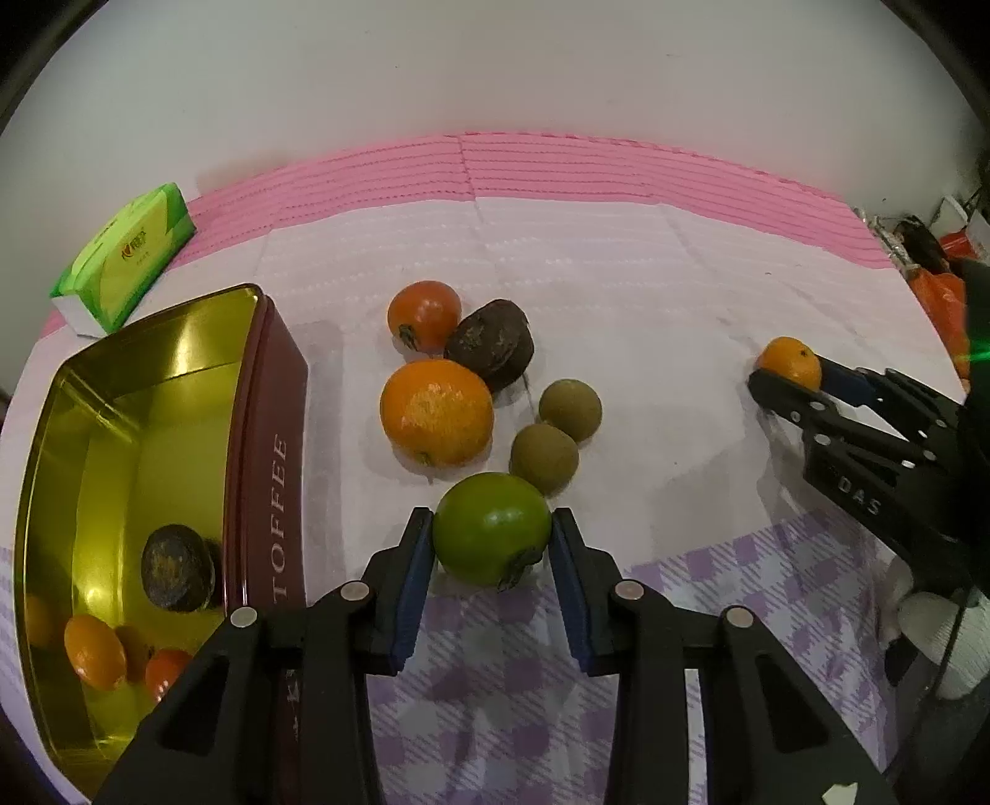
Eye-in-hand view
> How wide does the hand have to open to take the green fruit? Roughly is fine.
0.03 metres
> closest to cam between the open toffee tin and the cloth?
the open toffee tin
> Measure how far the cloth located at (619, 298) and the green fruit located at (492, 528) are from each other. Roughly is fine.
0.15 metres
